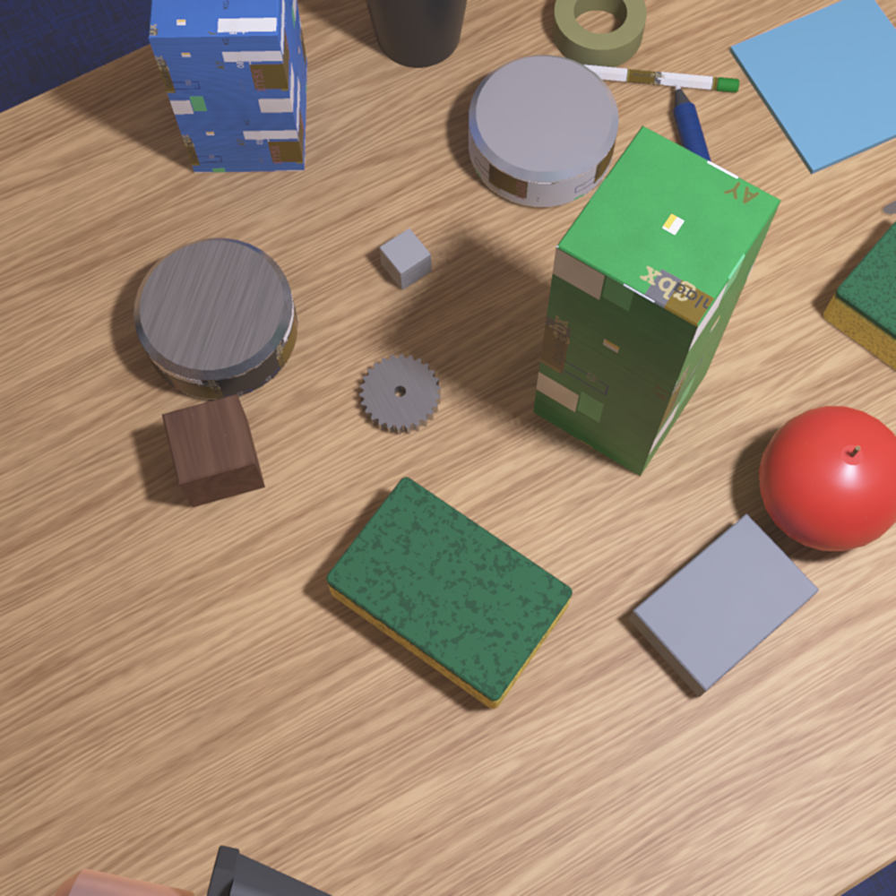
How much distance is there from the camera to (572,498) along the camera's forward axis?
0.709 metres

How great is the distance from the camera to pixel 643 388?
0.618m

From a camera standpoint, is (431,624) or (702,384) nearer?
(431,624)

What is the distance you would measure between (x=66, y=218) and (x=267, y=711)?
31.2 cm

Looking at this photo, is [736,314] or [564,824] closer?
[564,824]

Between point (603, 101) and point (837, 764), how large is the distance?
1.246 ft

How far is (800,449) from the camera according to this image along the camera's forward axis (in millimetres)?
652

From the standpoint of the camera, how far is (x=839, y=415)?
65.8 cm

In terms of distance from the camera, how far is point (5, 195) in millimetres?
777

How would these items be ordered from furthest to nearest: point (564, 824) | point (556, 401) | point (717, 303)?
point (556, 401), point (564, 824), point (717, 303)

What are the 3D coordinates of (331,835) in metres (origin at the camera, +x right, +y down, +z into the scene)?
(-0.057, 0.189, 0.650)

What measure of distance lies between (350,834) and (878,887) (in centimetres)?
94.4

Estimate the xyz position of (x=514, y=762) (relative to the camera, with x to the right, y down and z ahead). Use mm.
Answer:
(33, 156, 661)

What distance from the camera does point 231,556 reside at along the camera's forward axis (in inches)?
27.54

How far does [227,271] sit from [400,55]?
182mm

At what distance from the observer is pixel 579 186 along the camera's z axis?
0.755 m

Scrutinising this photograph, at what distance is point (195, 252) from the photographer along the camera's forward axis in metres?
0.723
